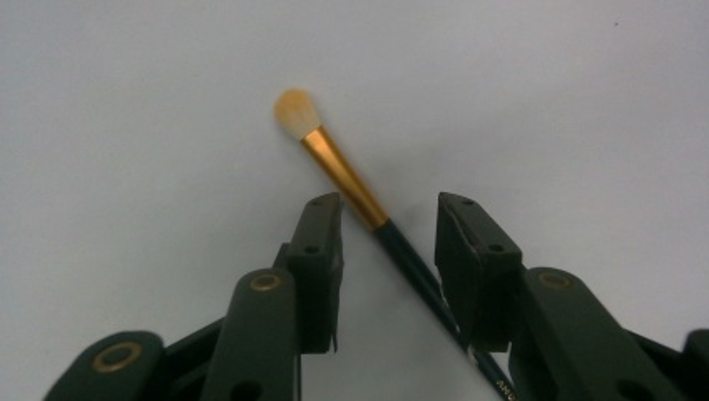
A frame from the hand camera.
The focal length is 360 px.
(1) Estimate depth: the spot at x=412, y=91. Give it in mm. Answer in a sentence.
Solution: The spot at x=412, y=91 lies at roughly 115 millimeters from the camera.
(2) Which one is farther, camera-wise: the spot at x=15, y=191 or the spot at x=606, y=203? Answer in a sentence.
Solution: Out of the spot at x=15, y=191 and the spot at x=606, y=203, the one further from the camera is the spot at x=606, y=203.
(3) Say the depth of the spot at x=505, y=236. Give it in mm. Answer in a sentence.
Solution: The picture puts the spot at x=505, y=236 at a depth of 76 millimeters.
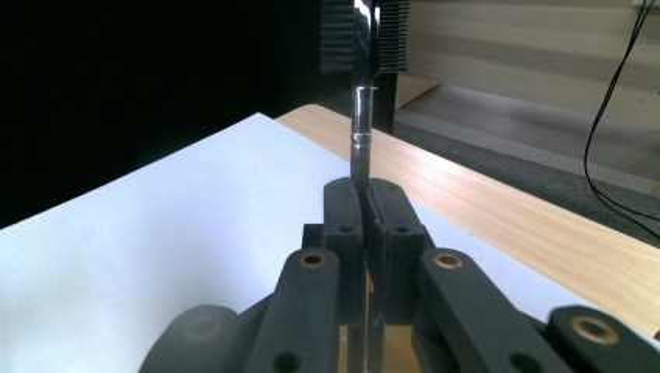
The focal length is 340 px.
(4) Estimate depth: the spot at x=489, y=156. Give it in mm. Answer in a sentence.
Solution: The spot at x=489, y=156 lies at roughly 1414 millimeters from the camera.
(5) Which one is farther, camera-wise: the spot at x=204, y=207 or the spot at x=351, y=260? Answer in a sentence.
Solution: Out of the spot at x=204, y=207 and the spot at x=351, y=260, the one further from the camera is the spot at x=204, y=207.
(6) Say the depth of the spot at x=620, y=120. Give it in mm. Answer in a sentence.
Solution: The picture puts the spot at x=620, y=120 at a depth of 1073 millimeters.
